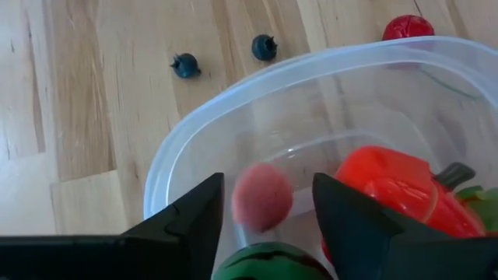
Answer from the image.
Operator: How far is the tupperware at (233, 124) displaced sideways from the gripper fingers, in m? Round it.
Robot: 0.02 meters left
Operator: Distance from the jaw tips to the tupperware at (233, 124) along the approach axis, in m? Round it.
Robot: About 0.04 meters
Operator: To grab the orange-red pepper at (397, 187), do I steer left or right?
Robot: Right
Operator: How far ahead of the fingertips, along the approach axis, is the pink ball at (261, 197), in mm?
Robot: About 14 millimeters
